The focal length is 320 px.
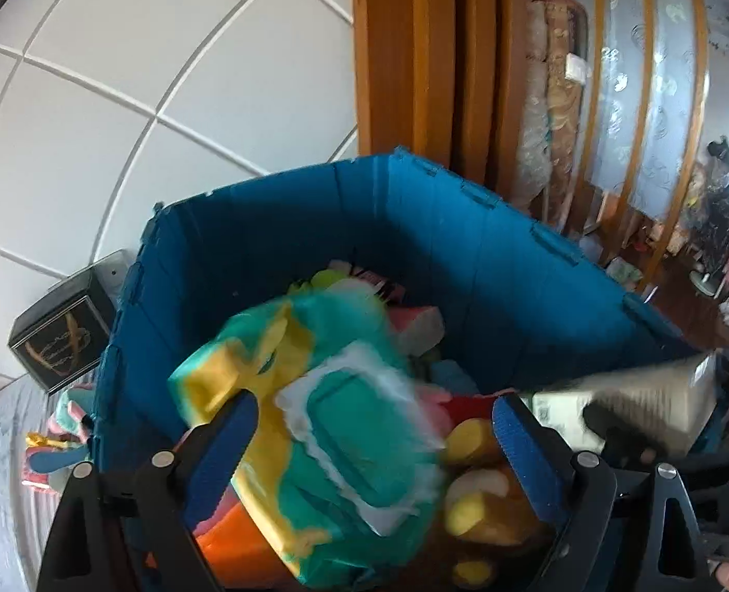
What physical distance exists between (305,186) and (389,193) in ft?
0.45

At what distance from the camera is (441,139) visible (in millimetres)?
642

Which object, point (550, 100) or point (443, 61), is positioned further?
point (550, 100)

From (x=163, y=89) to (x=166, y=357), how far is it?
0.53m

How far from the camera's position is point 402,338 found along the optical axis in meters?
0.40

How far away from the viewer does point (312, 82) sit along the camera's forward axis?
0.57 m

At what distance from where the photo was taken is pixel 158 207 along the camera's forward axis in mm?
357

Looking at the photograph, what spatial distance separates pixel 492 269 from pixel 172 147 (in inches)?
24.17

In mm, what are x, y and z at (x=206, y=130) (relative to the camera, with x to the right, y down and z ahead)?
(-318, -334, 520)

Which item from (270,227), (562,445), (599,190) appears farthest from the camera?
(599,190)

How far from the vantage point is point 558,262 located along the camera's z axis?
0.25 meters

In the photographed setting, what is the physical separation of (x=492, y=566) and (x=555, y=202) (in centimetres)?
111.8

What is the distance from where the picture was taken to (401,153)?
17.83 inches

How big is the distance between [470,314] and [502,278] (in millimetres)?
80

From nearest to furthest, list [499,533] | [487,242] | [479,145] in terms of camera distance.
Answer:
[499,533], [487,242], [479,145]

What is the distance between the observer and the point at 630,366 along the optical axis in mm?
185

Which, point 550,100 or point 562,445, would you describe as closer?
point 562,445

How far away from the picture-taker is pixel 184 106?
466 millimetres

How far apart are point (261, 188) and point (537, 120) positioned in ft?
2.70

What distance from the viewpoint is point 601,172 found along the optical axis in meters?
0.91

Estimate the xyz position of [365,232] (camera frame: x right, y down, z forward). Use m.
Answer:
(0.001, -0.107, 0.536)

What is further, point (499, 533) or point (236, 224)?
point (236, 224)

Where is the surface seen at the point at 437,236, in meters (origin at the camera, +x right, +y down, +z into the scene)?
(0.099, -0.081, 0.419)
